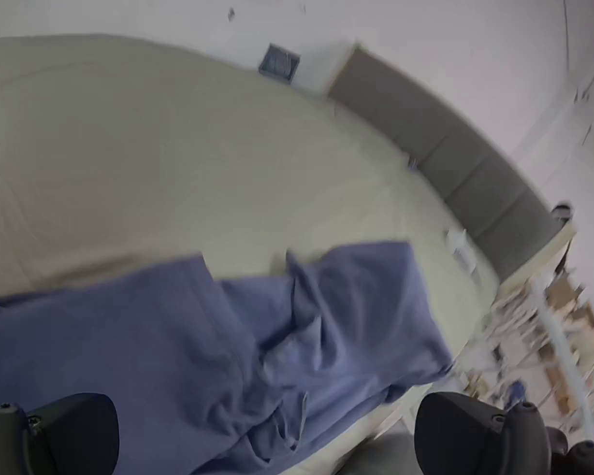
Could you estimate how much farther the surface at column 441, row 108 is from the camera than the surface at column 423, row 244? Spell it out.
Nine inches
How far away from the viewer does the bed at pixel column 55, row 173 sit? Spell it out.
Eight inches
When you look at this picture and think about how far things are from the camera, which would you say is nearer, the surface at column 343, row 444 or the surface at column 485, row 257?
The surface at column 343, row 444
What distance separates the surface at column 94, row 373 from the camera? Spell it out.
Five inches
